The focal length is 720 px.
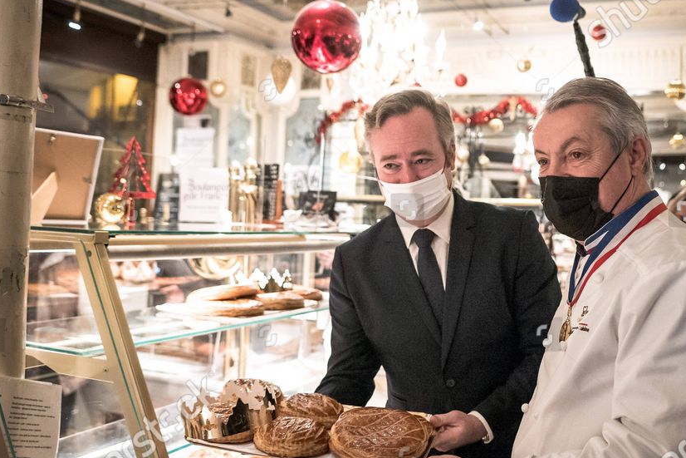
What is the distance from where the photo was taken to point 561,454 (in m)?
1.25

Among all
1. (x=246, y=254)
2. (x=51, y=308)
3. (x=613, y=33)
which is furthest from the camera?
(x=613, y=33)

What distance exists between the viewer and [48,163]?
2502 millimetres

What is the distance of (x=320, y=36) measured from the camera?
3988mm

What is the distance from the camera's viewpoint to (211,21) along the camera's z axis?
32.2ft

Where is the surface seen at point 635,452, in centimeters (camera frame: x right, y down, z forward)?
(48, 37, 115)

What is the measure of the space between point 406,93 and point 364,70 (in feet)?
12.5

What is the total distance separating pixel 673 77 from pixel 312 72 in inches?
198

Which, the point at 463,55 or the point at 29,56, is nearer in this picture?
the point at 29,56

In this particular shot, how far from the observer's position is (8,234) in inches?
66.7

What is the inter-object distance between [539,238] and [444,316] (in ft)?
1.24

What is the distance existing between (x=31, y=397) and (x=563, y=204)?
47.6 inches

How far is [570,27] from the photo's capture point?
28.8 feet

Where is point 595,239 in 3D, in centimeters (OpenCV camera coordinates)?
(52, 2, 144)

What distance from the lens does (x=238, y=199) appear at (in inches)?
131

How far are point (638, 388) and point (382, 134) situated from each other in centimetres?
103

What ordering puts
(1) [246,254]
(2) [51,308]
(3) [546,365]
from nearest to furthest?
(3) [546,365]
(1) [246,254]
(2) [51,308]

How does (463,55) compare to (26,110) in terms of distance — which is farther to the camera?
(463,55)

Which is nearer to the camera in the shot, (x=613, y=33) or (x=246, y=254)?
(x=246, y=254)

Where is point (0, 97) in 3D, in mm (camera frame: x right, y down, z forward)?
(-746, -290, 1643)

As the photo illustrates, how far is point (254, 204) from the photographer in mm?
3341

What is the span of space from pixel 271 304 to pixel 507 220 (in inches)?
36.7

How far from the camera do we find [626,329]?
1.23 metres
